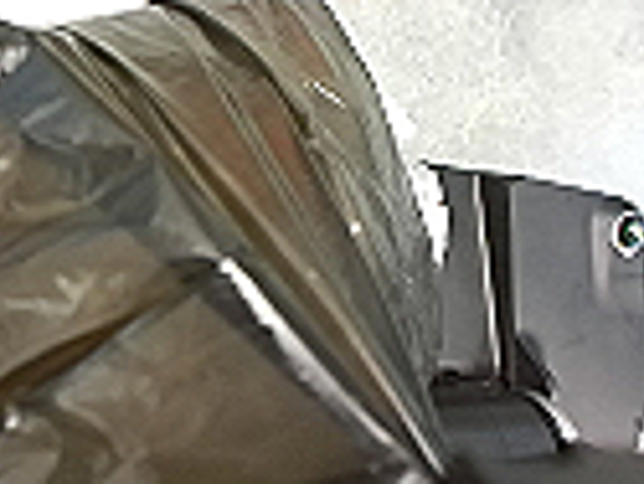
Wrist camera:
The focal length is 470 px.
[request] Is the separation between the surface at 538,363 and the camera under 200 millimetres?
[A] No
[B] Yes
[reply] [A] No
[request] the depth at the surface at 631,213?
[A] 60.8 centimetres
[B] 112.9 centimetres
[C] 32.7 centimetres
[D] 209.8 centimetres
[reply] [A] 60.8 centimetres
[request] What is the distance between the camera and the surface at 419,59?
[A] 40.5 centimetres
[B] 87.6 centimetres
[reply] [B] 87.6 centimetres
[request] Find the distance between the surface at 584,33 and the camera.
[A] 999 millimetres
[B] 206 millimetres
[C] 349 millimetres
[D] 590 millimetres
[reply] [A] 999 millimetres
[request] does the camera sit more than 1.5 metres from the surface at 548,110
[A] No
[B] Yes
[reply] [A] No
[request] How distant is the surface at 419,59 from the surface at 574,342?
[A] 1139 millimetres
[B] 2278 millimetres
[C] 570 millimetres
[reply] [C] 570 millimetres
